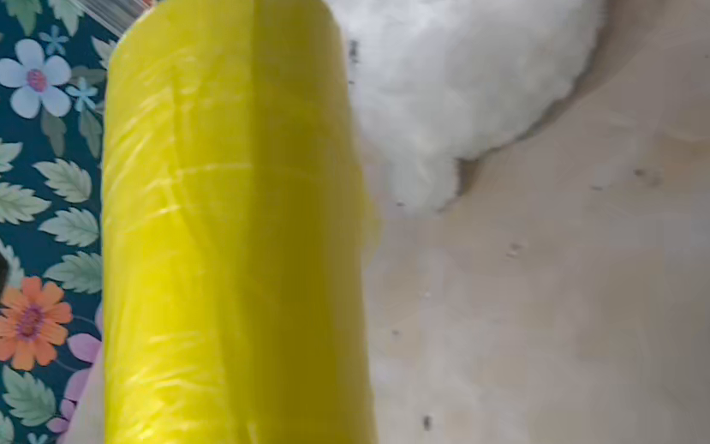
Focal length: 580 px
### How far does the spot at pixel (557, 339) lie from the point of view of this shot? Give it in inches. Reply in plain English.
Close to 9.5 inches.

### At what distance from the camera does the yellow roll at pixel (236, 340) appear? Give it in inches. Reply in plain English.
Close to 2.8 inches.

### Is it the case that the spot at pixel (161, 321) is closer to the camera than the spot at pixel (671, 229)?
Yes

